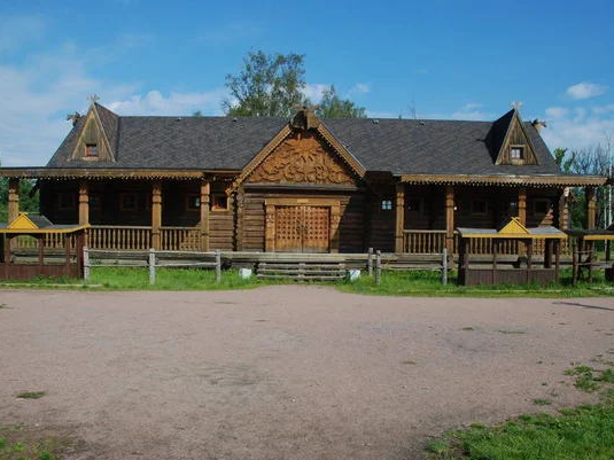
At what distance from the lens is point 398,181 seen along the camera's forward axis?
23.2 meters

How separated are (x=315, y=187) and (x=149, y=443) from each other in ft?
63.6

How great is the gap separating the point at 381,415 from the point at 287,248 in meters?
18.7

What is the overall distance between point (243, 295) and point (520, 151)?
16.6 m

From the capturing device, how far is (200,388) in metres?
7.42

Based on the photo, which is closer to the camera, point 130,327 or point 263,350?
point 263,350

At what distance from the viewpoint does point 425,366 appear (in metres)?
8.66

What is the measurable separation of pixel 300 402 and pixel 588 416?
3.25 metres

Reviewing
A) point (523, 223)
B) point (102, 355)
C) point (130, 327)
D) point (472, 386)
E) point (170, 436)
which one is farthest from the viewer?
point (523, 223)

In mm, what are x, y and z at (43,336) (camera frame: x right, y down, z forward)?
(-4730, 1913, 10471)

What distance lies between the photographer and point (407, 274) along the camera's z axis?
22.6 metres

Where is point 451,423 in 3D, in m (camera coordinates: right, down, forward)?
(1.57, 2.11, 6.24)

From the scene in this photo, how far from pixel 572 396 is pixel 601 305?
9.51 metres

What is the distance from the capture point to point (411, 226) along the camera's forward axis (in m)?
26.6

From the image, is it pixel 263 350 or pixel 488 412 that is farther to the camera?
pixel 263 350

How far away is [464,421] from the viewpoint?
631cm

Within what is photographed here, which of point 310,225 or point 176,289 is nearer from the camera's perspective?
point 176,289

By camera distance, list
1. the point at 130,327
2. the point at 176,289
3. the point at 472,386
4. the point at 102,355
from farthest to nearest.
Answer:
the point at 176,289 → the point at 130,327 → the point at 102,355 → the point at 472,386

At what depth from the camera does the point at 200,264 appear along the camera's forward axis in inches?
878

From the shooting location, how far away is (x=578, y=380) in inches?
310

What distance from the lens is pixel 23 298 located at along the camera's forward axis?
15607mm

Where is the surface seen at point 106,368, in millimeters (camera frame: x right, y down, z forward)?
(-2855, 1975, 8286)

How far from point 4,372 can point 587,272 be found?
21.8 m
